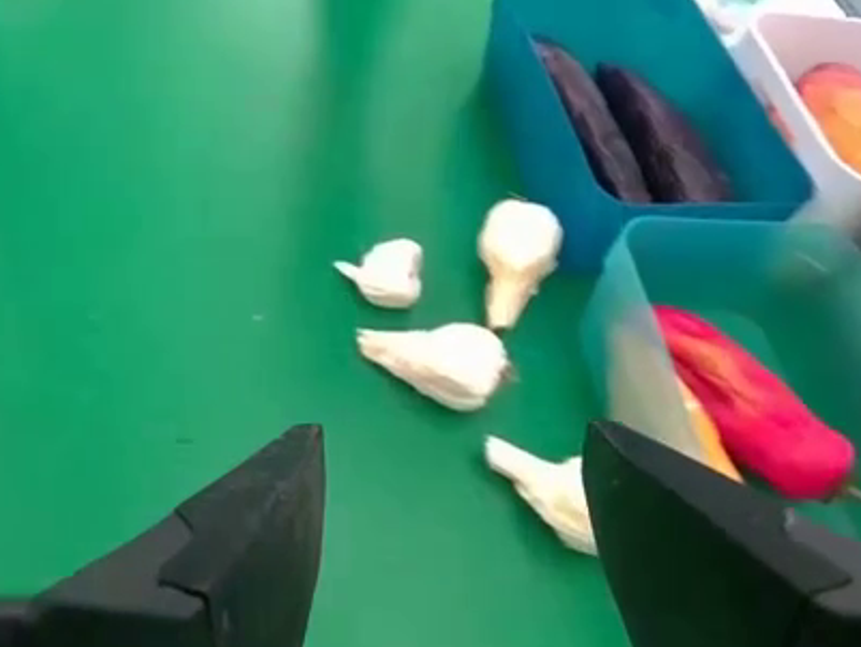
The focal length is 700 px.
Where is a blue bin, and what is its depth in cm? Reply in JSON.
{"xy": [623, 18], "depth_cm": 44.6}
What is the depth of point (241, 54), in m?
0.42
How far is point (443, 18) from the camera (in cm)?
48.6
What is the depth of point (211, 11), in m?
0.44
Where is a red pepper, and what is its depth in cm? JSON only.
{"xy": [795, 452], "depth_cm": 30.3}
